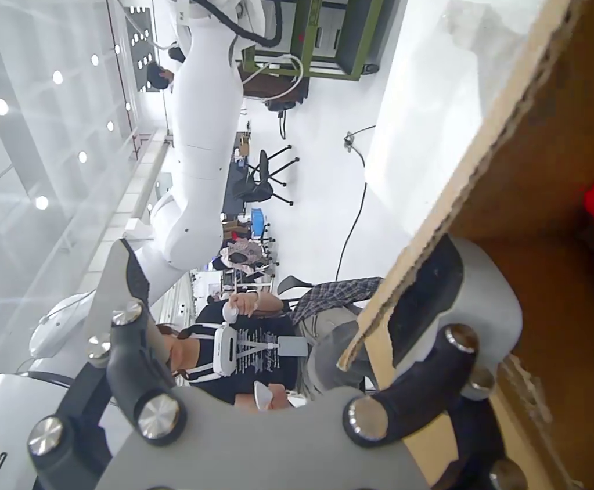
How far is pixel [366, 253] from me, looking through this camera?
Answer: 1880mm
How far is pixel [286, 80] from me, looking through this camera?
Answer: 2565mm
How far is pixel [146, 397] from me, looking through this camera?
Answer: 62mm
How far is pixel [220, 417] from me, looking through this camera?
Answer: 58mm
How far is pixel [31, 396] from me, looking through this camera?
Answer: 314mm
